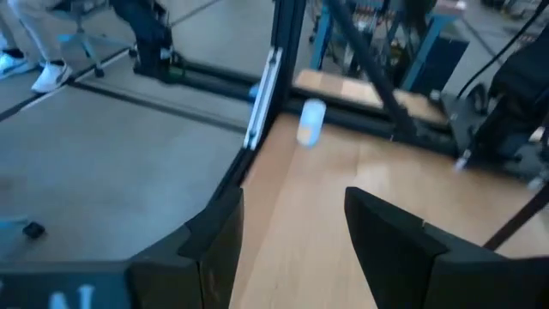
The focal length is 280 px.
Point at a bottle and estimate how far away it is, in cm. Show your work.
Position in the image: (313, 112)
Opposite edges: (305, 146), (316, 98)
Size in the image = sqrt((316 - 305)^2 + (146 - 98)^2) = 49 px
Actual size: about 7.4 cm
Depth = focal length * actual size / size in the image = 280 * 7.4 / 49 = 42.3 cm
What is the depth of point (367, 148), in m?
0.446
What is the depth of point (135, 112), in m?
1.701
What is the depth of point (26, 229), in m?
1.039
